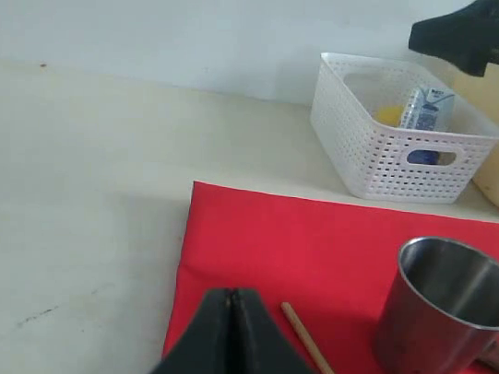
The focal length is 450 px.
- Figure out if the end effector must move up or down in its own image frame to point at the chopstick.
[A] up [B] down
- B
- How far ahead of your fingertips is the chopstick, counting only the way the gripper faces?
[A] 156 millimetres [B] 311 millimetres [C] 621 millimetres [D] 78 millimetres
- A
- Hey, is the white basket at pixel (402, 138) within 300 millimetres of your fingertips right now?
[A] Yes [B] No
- B
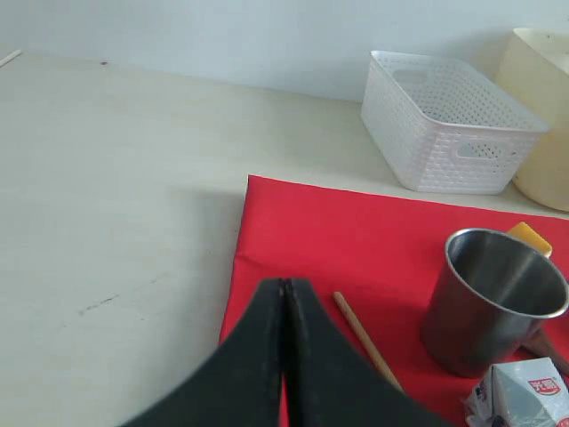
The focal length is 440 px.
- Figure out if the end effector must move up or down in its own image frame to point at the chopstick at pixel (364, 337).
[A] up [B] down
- B
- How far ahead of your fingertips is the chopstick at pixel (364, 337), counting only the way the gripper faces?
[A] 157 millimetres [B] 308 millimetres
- A
